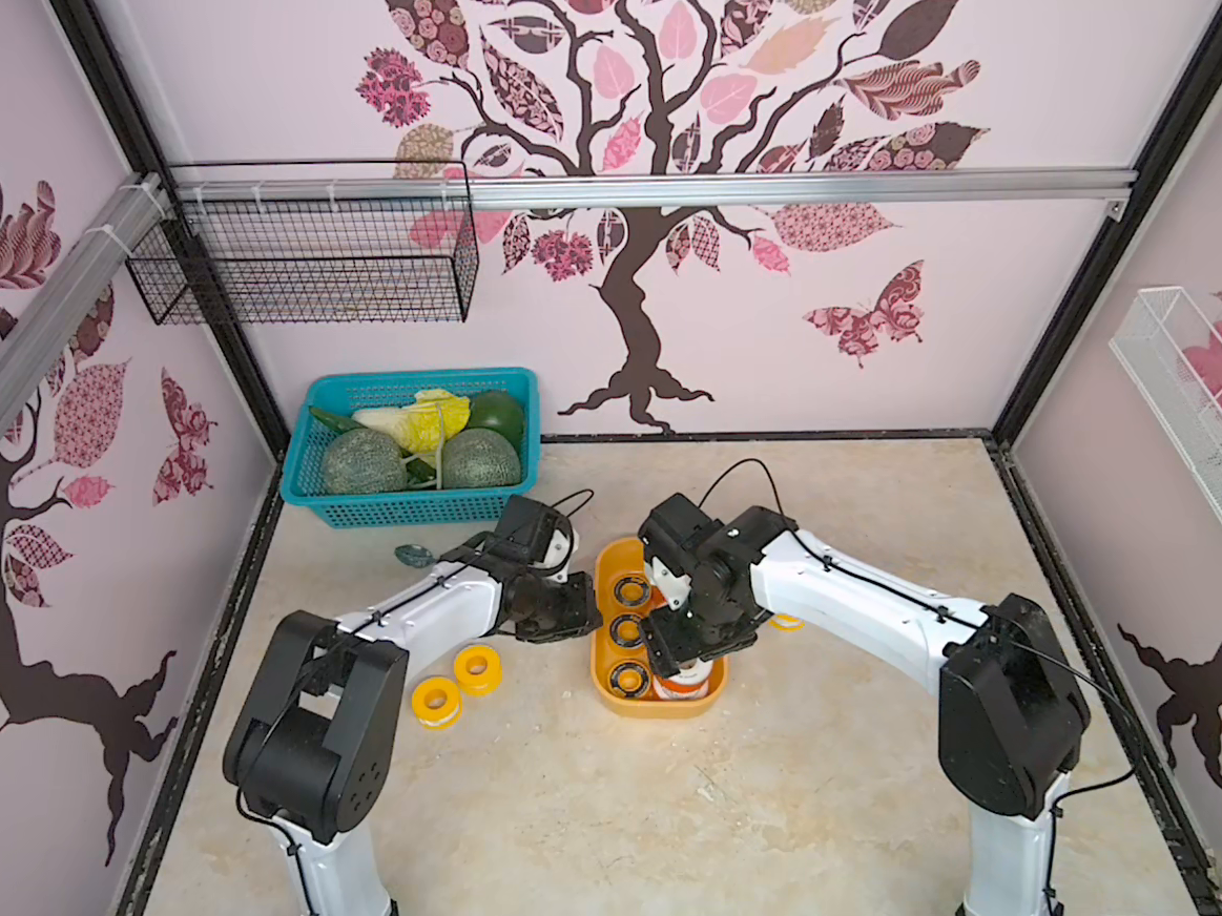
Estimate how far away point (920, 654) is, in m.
0.527
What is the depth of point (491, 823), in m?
0.863
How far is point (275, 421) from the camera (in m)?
1.210
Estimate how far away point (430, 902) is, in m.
0.802
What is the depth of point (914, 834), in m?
0.842
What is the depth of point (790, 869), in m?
0.827
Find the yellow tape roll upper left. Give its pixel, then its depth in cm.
(479, 670), 96.2 cm
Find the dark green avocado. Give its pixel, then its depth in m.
(499, 410), 1.158 m
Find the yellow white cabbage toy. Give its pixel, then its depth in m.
(420, 428), 1.131 m
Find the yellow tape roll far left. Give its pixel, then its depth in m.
(436, 704), 0.932 m
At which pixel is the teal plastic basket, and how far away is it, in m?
(309, 495), 1.087 m
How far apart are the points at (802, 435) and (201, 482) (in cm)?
90.7
